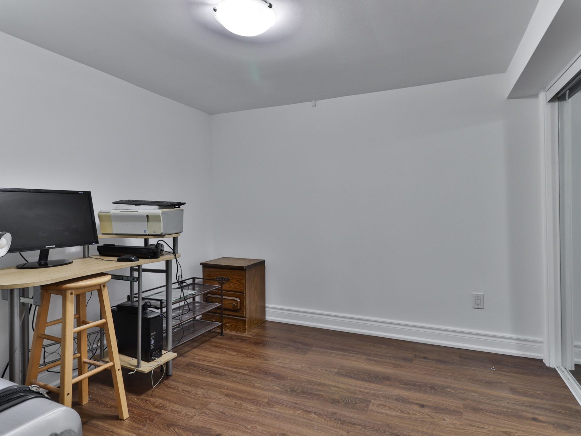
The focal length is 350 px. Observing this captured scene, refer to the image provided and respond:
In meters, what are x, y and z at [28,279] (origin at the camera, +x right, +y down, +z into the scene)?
(-1.18, 0.28, 1.61)

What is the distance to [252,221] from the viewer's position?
371cm

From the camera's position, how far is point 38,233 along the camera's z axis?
2.00 m

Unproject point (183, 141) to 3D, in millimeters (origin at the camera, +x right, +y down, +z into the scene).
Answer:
(-1051, -750, 3501)

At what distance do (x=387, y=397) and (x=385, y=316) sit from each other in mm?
1077

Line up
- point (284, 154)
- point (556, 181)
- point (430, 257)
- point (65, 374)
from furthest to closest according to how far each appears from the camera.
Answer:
point (284, 154) → point (430, 257) → point (556, 181) → point (65, 374)

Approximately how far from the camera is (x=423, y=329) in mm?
3032

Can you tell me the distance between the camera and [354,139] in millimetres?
3250

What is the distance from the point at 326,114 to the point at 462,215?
4.92ft

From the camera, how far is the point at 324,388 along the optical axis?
7.41 feet

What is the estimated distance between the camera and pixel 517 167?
2.72 m

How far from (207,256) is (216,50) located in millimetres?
2156

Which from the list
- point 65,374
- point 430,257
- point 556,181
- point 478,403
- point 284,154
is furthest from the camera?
point 284,154

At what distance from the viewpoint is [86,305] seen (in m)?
2.35

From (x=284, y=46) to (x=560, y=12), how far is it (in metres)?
1.43

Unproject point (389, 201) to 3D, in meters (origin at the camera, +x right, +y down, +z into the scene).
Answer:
(0.87, -0.15, 3.13)

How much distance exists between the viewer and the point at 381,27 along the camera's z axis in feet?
6.78

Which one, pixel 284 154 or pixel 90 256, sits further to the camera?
pixel 284 154

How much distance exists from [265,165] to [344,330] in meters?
1.79

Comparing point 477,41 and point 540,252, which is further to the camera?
point 540,252

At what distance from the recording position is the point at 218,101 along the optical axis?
3395mm

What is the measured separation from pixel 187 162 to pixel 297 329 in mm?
1953

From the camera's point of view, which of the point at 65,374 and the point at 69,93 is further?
the point at 69,93
